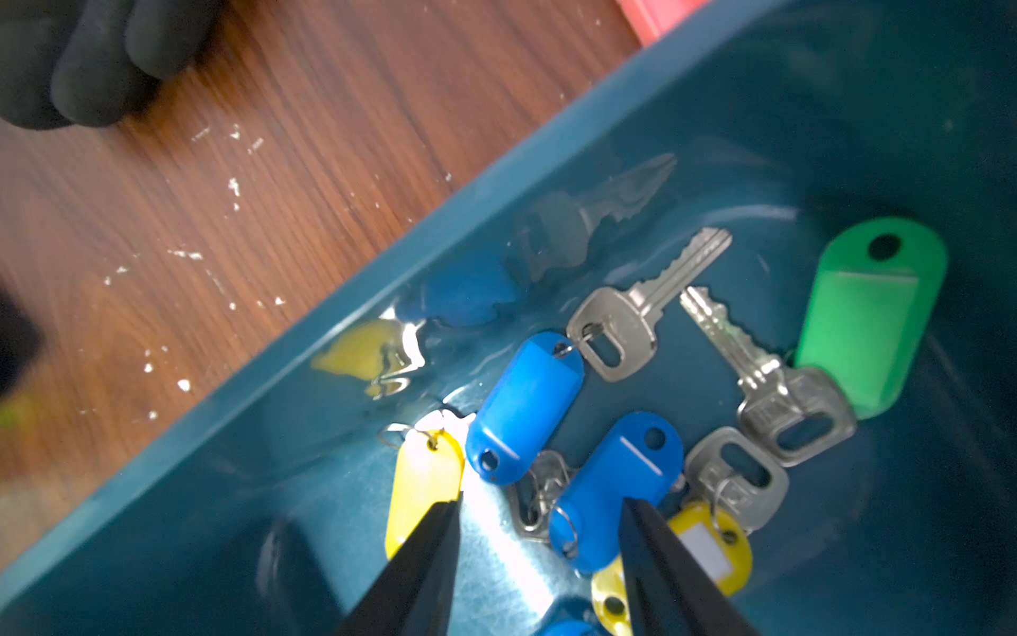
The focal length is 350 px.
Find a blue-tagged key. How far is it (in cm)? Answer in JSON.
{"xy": [534, 391], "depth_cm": 10.3}
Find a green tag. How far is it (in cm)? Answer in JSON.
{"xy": [881, 272], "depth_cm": 8.7}
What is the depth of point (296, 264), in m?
0.131
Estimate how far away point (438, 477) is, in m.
0.112
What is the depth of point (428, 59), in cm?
12.5
